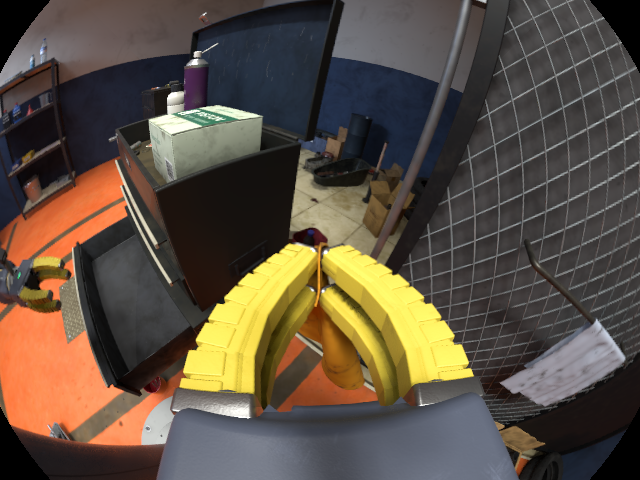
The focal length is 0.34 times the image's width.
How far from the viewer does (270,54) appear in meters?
0.325

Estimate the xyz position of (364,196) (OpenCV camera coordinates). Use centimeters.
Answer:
(41.9, -41.0, 199.4)

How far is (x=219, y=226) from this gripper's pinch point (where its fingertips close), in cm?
22.8

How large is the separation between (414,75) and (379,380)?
270.3cm

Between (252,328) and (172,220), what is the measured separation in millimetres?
232

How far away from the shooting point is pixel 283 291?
9.4 cm

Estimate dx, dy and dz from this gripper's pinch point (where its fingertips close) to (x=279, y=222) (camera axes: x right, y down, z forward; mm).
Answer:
(-83, -60, 299)

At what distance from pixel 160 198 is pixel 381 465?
0.279m

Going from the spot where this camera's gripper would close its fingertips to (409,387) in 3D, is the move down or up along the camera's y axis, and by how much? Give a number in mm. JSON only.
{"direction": "down", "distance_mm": 23}

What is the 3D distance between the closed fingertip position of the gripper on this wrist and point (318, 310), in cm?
11.9

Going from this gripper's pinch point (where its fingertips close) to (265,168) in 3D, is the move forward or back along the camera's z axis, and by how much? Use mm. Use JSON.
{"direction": "forward", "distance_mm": 180}

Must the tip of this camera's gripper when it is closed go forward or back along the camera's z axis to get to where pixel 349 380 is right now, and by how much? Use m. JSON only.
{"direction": "forward", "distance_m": 0.104}

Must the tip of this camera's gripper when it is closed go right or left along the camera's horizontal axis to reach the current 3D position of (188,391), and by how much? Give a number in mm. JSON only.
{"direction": "left", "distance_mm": 36}

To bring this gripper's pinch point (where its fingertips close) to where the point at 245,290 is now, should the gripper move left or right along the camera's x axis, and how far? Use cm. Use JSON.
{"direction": "left", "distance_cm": 3.2}

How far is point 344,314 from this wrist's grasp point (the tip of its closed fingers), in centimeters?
3.4

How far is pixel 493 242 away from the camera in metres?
0.356

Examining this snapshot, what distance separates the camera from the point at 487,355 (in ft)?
1.524

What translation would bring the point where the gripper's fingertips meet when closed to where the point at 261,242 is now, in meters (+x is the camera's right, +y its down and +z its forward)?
(-0.117, -0.018, 0.283)

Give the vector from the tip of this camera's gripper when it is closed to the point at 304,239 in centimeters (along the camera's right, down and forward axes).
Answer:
(-8.4, -2.6, 105.1)

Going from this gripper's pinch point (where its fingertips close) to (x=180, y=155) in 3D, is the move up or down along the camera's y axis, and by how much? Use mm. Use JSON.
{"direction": "up", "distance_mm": 146}
